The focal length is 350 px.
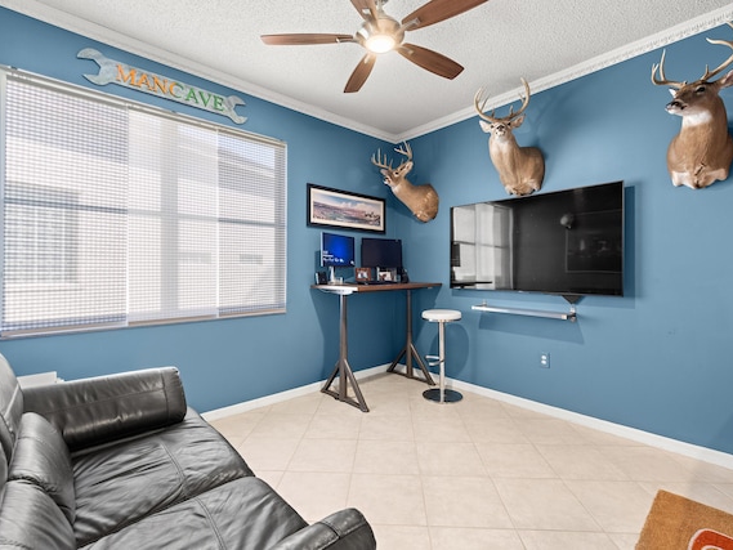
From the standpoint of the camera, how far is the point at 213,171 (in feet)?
9.43

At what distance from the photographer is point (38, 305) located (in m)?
2.12

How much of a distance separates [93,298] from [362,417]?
2208 millimetres

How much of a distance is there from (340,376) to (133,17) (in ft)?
10.3

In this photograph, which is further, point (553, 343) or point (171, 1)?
point (553, 343)

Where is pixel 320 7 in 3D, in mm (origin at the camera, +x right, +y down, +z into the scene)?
(-296, -1678, 2179)

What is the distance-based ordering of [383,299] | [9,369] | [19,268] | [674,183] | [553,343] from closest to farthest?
1. [9,369]
2. [19,268]
3. [674,183]
4. [553,343]
5. [383,299]

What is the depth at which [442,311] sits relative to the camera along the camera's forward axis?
3415mm

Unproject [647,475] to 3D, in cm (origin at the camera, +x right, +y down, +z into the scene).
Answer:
(170, 122, 219)

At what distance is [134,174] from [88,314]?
1.04 meters

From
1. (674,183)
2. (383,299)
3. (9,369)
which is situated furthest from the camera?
(383,299)

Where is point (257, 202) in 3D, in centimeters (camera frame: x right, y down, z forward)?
(-100, -66, 315)

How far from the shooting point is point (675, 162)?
7.84 ft

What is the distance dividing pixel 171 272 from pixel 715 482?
3822mm

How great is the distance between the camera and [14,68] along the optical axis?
2.04 m

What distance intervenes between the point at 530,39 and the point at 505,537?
3.09m

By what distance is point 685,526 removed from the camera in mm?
1742

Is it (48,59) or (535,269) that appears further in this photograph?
(535,269)

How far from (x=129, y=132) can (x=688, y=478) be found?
4293 millimetres

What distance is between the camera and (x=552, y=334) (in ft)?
10.1

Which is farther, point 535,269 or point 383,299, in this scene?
point 383,299

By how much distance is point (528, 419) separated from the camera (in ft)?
9.81

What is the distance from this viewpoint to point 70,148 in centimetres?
222
